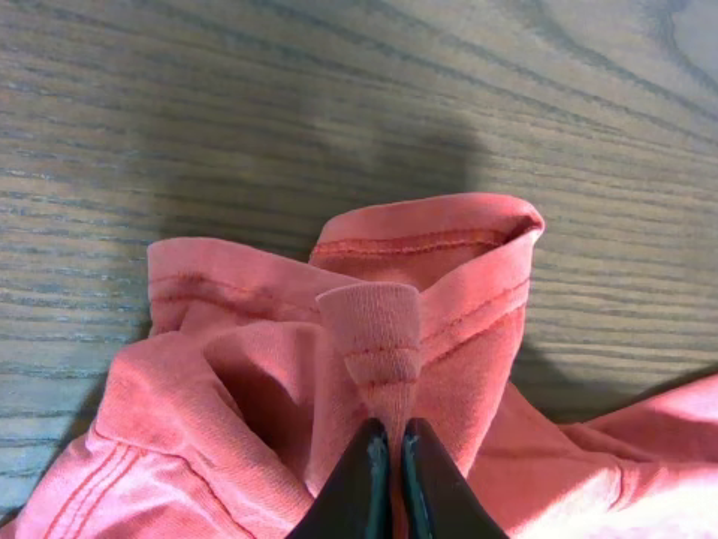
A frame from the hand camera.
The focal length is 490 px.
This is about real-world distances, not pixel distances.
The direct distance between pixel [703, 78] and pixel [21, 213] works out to 29.2 centimetres.
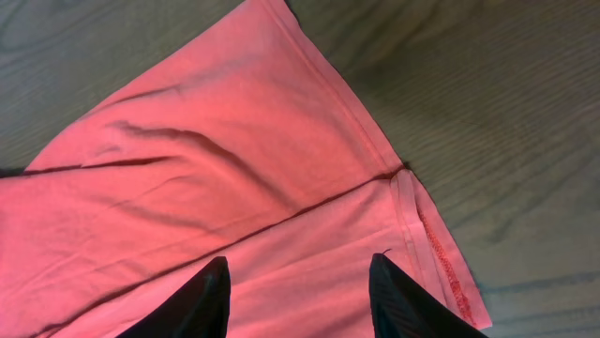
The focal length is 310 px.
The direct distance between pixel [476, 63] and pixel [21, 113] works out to 51.3 centimetres.
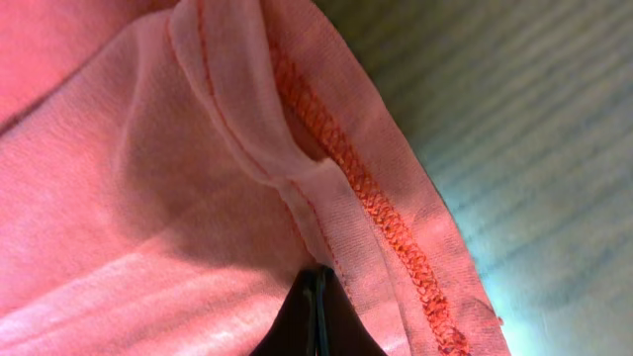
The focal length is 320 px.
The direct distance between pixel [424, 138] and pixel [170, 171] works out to 6.5 centimetres.
